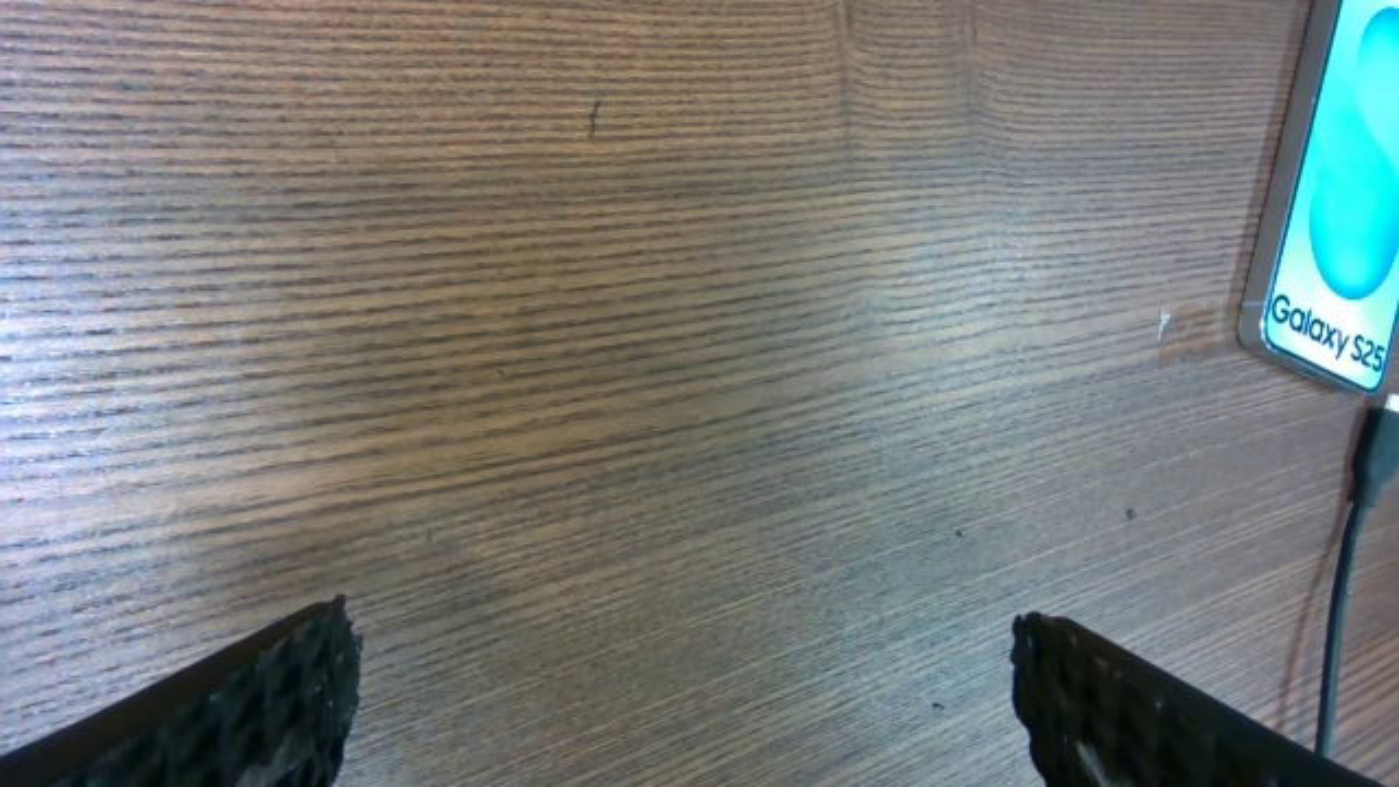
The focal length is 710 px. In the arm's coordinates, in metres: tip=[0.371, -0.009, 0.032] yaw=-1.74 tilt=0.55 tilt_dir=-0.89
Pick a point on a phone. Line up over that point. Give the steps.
Phone: at (1319, 313)
Spot straight below the gripper: (603, 555)
Gap right in the image ≈ 0.230 m
Gap up in the image ≈ 0.056 m
Image right, in the arm's axes = (cos(yaw), sin(yaw)) = (cos(-1.74), sin(-1.74)) = (-0.168, -0.986)
Image up, in the arm's axes = (-sin(yaw), cos(yaw)) = (0.986, -0.168)
Move = gap right × image right + gap up × image up = 0.230 × (-0.168, -0.986) + 0.056 × (0.986, -0.168) = (0.017, -0.236) m
Goal = tip + move = (0.371, -0.009) + (0.017, -0.236) = (0.388, -0.245) m
Length of the move = √(0.017² + (-0.236)²) = 0.237 m
Lined up already (within 0.02 m)? 0.237 ≥ 0.02, so no
